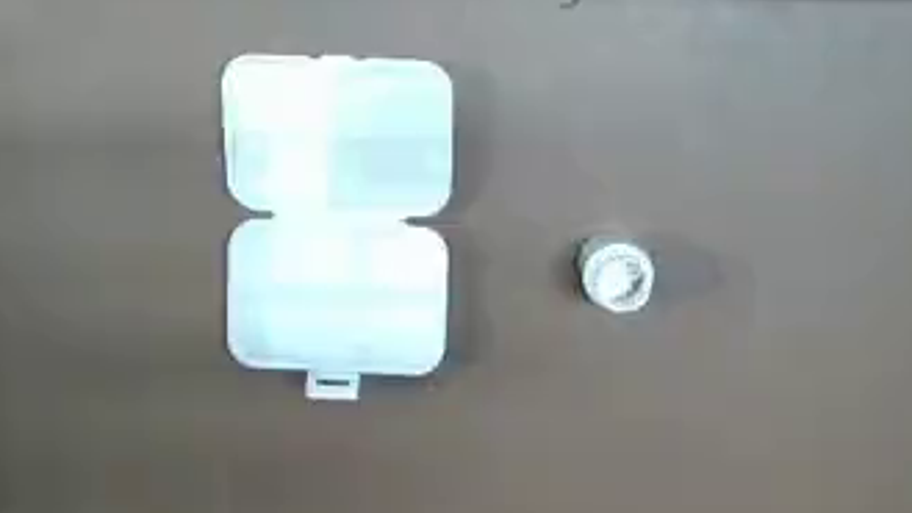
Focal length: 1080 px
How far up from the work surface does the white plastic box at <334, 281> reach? About 2 cm
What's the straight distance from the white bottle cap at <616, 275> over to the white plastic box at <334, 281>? About 14 cm
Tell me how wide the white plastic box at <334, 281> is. About 10 cm
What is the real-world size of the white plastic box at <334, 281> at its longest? About 16 cm
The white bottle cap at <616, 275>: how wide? About 4 cm
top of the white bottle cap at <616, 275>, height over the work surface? About 5 cm
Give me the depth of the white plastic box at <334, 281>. About 54 cm
